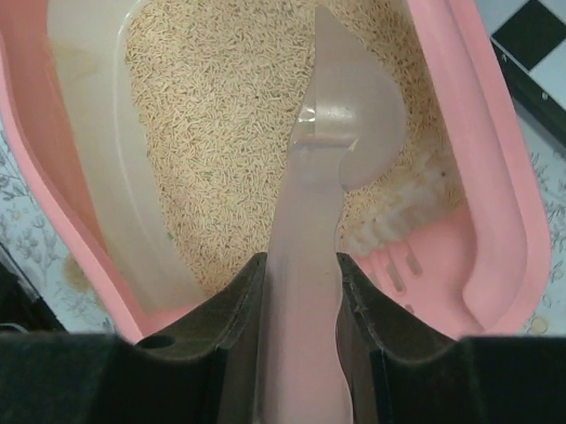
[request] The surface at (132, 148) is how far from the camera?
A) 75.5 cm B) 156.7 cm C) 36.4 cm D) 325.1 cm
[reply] C)
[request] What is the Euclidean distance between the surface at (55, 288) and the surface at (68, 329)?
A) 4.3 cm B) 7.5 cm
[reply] A)
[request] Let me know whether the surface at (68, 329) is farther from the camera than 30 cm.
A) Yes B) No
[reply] A)
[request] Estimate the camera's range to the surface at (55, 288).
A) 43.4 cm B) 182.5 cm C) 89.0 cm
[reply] A)
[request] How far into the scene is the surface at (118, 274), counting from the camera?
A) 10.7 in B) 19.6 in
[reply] A)
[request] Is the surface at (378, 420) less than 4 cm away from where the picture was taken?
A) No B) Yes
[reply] A)
